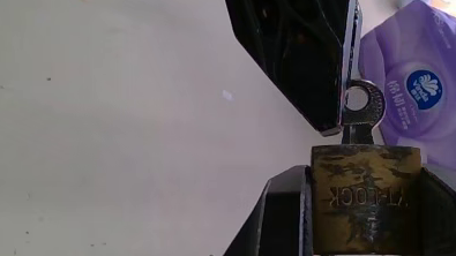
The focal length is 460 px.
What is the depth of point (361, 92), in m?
0.116
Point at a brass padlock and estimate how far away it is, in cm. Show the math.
Position in the image: (364, 194)
Endpoints: (366, 145), (366, 254)
Size in pixels = 254 - 145 = 109 px
True size ≈ 2.3 cm
Depth = focal length · true size / size in pixels = 460 · 2.3 / 109 = 9.7 cm
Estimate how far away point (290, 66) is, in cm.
10.6
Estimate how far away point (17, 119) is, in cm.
16.9
